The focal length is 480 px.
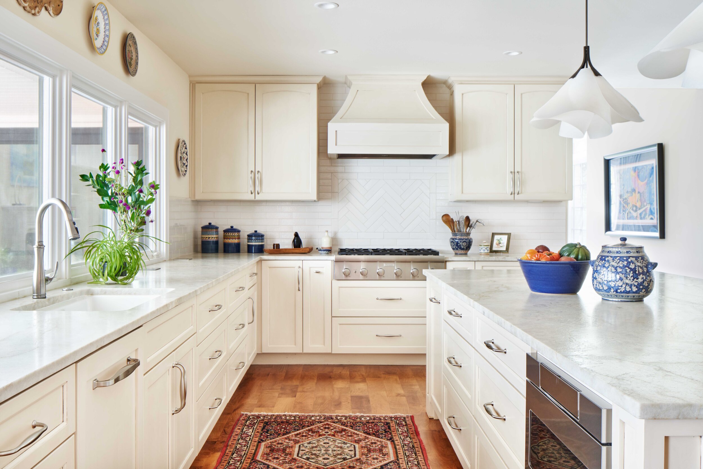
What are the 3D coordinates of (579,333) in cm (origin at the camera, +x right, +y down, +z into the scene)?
(60, 26, 125)

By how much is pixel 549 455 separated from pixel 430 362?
5.46 ft

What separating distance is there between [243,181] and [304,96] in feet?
2.94

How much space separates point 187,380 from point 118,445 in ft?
2.15

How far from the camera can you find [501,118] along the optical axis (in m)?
4.11

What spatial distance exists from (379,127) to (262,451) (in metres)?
2.54

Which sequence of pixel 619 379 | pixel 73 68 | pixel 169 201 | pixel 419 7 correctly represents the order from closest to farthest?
pixel 619 379 → pixel 73 68 → pixel 419 7 → pixel 169 201

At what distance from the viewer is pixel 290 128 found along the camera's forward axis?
13.4ft

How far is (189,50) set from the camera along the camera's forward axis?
3465 millimetres

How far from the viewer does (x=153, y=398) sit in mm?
1684

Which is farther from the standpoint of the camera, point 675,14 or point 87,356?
point 675,14

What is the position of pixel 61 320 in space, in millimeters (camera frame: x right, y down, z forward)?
(-880, 260, 1443)

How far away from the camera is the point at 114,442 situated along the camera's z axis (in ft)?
4.52

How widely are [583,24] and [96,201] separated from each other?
3138mm

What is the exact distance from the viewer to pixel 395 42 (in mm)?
3291

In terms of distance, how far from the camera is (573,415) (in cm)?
105

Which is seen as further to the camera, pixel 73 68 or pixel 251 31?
pixel 251 31

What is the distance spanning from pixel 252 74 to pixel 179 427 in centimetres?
299

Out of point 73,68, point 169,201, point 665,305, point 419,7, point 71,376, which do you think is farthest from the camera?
point 169,201

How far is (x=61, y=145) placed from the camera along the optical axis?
2.24 m

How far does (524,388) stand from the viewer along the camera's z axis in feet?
4.55

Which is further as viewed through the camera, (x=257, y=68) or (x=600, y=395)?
(x=257, y=68)

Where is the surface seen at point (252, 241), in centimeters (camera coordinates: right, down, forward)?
(-88, 6, 423)
